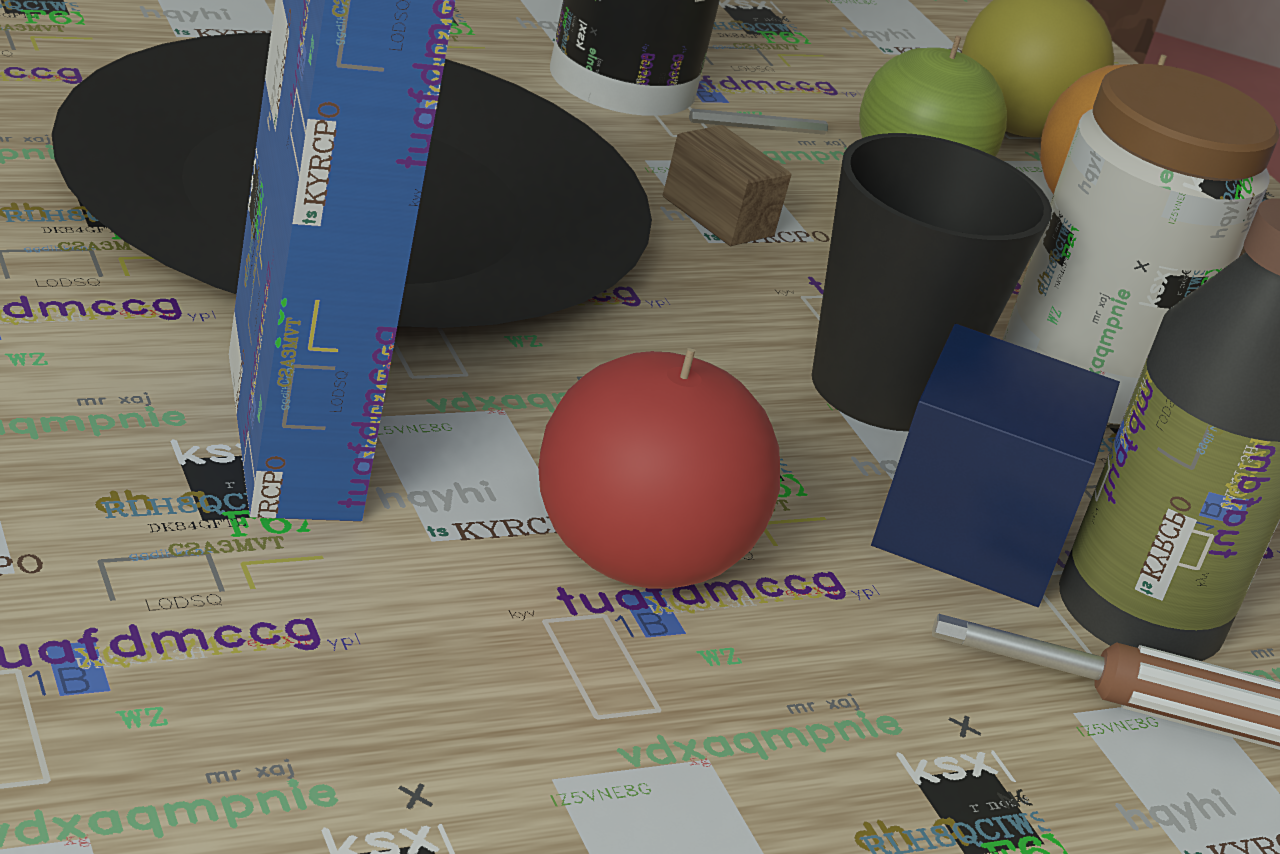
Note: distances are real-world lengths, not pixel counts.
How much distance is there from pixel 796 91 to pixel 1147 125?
0.295 meters

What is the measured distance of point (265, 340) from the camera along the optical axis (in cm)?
69.8

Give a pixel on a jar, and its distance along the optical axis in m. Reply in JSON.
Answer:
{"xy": [1141, 217], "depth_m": 0.822}

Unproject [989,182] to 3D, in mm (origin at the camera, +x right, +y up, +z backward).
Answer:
(131, 92, -844)

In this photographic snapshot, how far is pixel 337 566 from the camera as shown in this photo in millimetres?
702

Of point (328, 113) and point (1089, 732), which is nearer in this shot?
point (328, 113)

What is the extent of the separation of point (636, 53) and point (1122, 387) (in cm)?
28.0

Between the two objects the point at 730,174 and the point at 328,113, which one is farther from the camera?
the point at 730,174

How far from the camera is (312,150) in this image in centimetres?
64.3

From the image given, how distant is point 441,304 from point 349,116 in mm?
189

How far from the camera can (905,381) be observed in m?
0.825

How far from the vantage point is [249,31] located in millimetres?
1007

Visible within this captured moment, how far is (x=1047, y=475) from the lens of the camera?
2.425ft

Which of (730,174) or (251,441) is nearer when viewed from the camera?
(251,441)

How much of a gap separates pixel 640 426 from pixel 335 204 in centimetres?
11.4

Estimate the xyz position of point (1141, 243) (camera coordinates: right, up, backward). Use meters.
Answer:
(0.184, 0.067, -0.826)

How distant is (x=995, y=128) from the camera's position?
3.254 feet

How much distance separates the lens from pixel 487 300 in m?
0.831

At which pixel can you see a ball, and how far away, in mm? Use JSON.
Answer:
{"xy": [1037, 53], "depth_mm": 1044}
